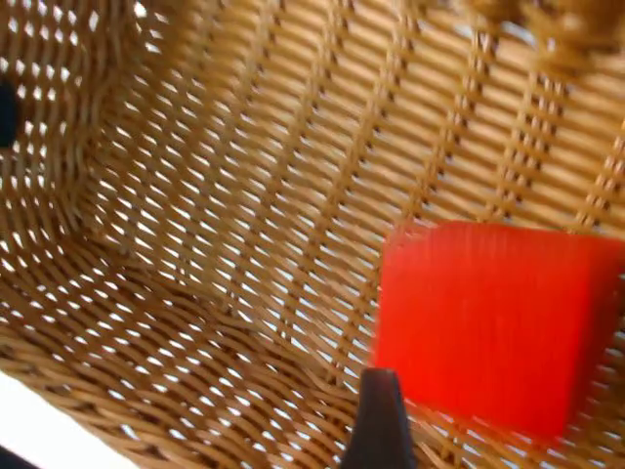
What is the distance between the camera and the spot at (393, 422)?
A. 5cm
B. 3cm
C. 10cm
C
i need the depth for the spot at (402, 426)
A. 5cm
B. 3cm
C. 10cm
C
